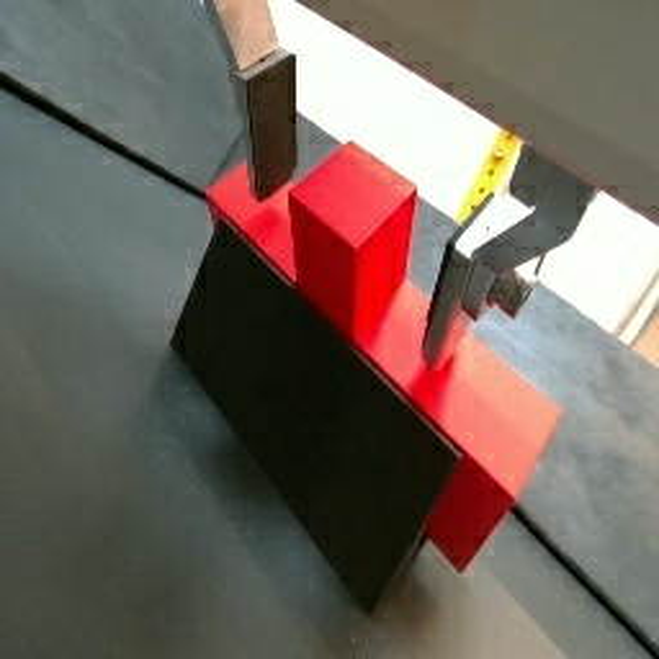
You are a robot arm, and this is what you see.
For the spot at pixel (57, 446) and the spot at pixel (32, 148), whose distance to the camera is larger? the spot at pixel (32, 148)
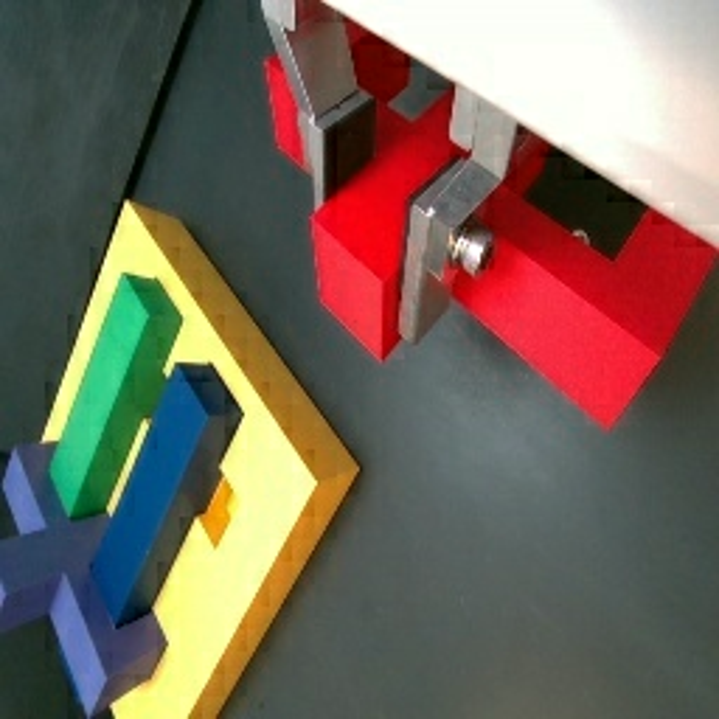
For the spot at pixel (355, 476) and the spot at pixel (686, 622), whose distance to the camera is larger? the spot at pixel (355, 476)
